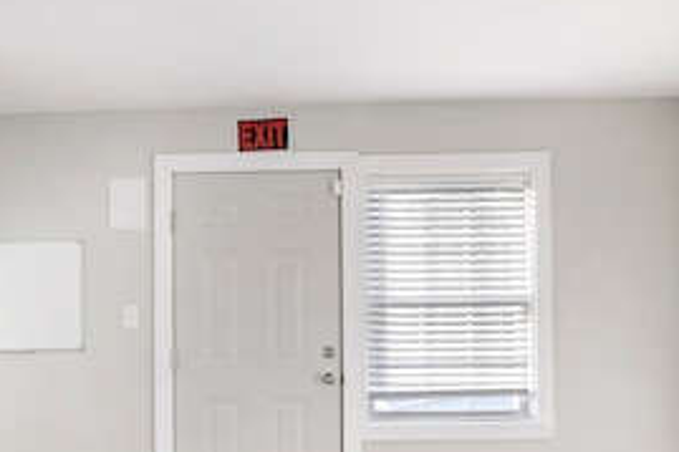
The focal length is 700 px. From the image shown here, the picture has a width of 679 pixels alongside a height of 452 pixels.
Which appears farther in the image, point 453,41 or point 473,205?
point 473,205

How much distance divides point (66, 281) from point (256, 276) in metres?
1.06

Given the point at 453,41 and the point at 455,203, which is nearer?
the point at 453,41

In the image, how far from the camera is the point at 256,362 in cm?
375

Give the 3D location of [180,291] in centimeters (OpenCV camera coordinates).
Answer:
(-89, 37, 380)

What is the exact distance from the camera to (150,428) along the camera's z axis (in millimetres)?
3679

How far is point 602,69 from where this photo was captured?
12.0 ft

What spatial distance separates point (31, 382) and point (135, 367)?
591 millimetres

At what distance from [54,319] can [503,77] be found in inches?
105

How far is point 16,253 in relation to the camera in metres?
3.77

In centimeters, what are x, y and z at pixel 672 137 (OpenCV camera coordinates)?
(175, -44, 412)

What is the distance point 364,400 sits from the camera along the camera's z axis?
377cm

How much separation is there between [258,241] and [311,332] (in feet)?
1.89

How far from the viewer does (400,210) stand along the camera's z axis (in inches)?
158

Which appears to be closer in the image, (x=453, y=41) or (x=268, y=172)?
(x=453, y=41)

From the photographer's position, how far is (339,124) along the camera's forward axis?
3.98 m

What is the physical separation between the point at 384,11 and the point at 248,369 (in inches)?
76.0

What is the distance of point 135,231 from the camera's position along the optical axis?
151 inches

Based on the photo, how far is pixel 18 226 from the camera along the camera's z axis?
150 inches

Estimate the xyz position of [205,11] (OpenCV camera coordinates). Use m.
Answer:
(-0.53, -0.80, 2.79)

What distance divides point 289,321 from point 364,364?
47 centimetres
